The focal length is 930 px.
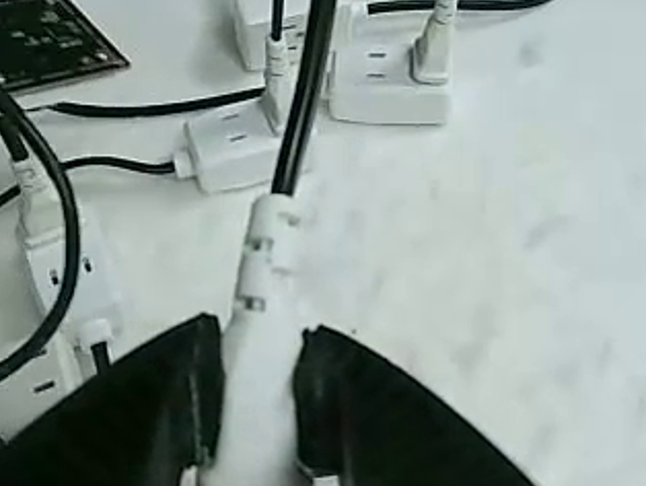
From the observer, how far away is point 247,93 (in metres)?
0.367

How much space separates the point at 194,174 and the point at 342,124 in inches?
2.35

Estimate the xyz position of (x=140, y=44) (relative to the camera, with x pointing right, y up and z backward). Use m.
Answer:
(-0.078, 0.085, -0.392)

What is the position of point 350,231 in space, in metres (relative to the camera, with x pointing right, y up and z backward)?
(0.010, 0.004, -0.328)

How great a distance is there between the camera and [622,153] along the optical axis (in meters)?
0.339

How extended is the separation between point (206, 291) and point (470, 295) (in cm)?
8.8

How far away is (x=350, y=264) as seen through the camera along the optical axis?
32.1cm

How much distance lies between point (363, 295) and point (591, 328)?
0.073 metres

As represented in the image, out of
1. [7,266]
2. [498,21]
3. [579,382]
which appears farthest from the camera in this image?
[498,21]

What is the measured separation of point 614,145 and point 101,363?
196 millimetres

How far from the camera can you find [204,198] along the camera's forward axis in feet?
1.123

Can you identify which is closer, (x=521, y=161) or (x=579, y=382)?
(x=579, y=382)

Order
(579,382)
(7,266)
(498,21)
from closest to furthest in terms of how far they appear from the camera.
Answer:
(579,382) → (7,266) → (498,21)

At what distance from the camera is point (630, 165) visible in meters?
0.335

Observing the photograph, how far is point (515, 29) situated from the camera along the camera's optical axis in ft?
1.243

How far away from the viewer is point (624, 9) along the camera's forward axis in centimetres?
38.0

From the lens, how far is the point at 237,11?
0.380m

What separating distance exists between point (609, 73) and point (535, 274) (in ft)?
0.323

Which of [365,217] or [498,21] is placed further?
[498,21]

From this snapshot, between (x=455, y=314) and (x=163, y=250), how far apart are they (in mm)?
105

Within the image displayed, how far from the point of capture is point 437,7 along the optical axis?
33.7 cm

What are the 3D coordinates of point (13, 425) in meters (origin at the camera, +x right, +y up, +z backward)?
(-0.097, -0.057, -0.291)

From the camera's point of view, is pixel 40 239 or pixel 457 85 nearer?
pixel 40 239
